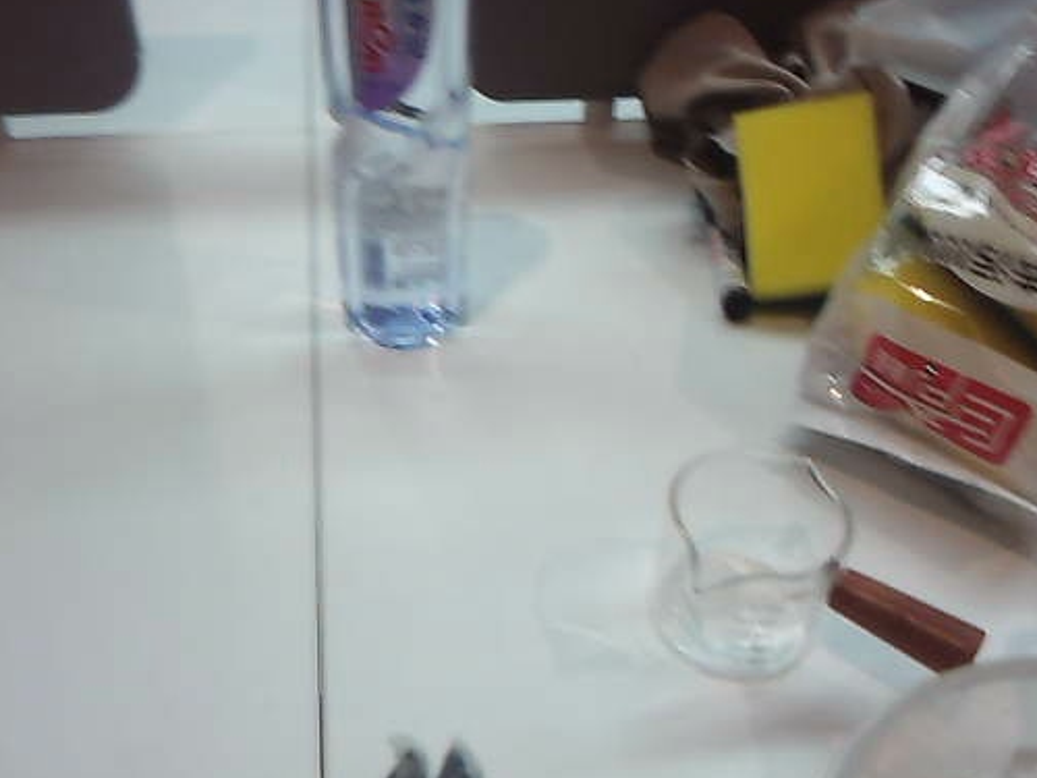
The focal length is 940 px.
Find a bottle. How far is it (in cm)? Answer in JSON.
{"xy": [399, 156], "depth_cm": 40.0}
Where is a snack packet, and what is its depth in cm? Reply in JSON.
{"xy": [990, 341], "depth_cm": 36.3}
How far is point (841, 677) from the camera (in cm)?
32.6
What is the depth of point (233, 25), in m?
0.793
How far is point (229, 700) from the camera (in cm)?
31.0
